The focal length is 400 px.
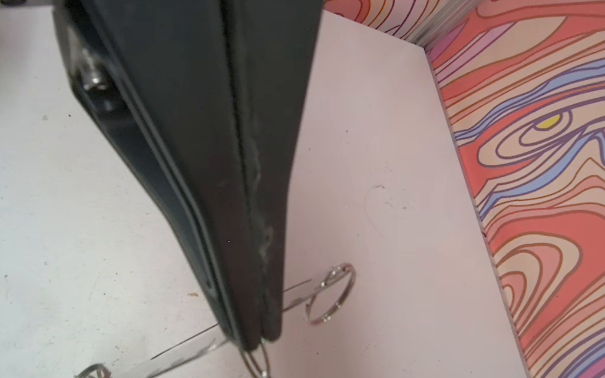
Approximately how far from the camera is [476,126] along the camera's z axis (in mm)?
750

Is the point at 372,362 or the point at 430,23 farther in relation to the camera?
the point at 430,23

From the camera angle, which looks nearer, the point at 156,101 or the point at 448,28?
the point at 156,101

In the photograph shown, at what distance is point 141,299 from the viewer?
1.126ft

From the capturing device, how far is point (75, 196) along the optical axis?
13.73 inches

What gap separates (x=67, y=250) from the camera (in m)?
0.327

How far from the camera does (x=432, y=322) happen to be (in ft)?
1.750

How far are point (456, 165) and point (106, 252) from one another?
1.921 ft

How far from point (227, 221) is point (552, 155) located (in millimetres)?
693

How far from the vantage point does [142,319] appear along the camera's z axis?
0.337 metres

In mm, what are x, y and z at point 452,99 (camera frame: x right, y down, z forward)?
(280, -157, 799)

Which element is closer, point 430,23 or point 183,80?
point 183,80

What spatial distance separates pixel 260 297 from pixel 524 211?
683 millimetres

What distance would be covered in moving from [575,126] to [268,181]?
686 mm

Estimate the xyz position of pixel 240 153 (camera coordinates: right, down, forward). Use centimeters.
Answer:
(-1.2, -0.6, 7.3)

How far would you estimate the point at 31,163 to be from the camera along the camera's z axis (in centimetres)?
33.8

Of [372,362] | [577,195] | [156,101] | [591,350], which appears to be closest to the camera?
[156,101]

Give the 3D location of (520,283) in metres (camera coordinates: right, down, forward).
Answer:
(0.336, 0.141, 0.654)

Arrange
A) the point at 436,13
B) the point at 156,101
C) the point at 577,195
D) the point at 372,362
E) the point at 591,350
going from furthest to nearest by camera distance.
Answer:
the point at 436,13 > the point at 577,195 > the point at 591,350 > the point at 372,362 > the point at 156,101

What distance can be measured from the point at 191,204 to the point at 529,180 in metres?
0.703

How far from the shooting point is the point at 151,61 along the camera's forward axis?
0.198ft

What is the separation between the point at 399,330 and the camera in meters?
0.497

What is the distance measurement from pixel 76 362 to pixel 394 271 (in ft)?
1.263
